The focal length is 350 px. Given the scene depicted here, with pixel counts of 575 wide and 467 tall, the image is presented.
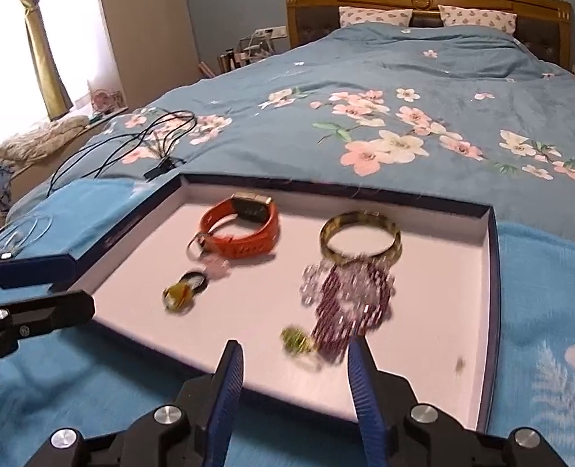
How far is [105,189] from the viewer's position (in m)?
0.435

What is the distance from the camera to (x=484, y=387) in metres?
0.137

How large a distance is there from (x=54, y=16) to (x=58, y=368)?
273.2 cm

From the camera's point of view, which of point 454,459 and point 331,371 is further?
point 331,371

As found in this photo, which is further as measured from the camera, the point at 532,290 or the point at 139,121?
the point at 139,121

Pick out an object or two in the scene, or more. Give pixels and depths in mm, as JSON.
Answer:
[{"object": "small green charm", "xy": [296, 340], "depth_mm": 199}]

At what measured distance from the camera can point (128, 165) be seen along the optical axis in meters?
0.775

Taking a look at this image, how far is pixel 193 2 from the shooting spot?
239.7cm

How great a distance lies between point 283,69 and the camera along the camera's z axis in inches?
51.98

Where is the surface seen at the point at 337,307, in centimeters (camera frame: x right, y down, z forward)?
(3.0, 4.4, 20.6)

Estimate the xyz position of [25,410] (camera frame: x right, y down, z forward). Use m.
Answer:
(-0.185, 0.119, 0.172)

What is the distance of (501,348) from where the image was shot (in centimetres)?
17.2

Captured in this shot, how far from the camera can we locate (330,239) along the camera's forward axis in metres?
0.276

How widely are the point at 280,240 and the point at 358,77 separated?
76.8cm

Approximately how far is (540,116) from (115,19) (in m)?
2.527

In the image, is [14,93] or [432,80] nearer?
[432,80]

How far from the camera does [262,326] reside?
216 millimetres

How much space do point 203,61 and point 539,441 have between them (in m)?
3.178
